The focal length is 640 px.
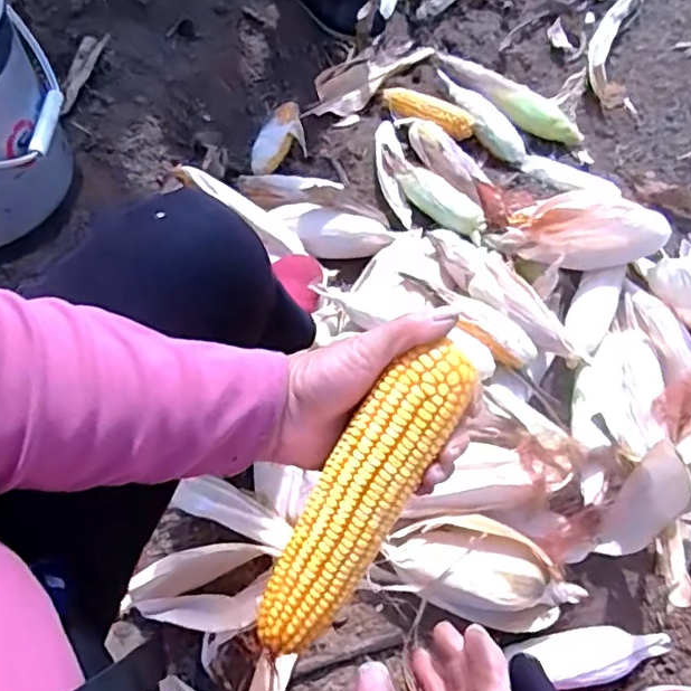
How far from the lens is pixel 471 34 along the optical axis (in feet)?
4.020

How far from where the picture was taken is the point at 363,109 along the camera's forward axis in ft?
3.718

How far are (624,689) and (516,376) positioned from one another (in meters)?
0.386

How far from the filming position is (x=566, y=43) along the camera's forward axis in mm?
1198

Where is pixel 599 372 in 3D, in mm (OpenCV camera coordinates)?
(334, 36, 836)

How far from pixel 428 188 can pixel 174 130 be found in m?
0.448

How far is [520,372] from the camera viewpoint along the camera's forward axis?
81.4 centimetres

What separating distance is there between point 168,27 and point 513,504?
1035 millimetres

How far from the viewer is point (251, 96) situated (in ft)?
3.781

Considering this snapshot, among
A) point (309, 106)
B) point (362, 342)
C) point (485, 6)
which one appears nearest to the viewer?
point (362, 342)

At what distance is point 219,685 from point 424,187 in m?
0.707

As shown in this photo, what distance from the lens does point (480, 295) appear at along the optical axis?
0.824m

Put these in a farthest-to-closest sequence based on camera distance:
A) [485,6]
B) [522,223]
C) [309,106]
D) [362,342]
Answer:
[485,6]
[309,106]
[522,223]
[362,342]

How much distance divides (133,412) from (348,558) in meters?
0.140

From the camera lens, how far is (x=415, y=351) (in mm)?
353

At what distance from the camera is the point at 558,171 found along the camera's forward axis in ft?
3.407

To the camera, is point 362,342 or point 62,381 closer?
point 62,381

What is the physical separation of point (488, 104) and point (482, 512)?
708mm

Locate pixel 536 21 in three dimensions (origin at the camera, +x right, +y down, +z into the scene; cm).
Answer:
(36.3, -61.5, 122.1)

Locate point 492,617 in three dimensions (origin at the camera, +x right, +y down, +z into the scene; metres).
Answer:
(0.172, 0.319, 0.743)

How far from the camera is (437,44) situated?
1.233 meters

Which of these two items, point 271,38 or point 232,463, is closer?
point 232,463

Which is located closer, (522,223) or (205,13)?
(522,223)
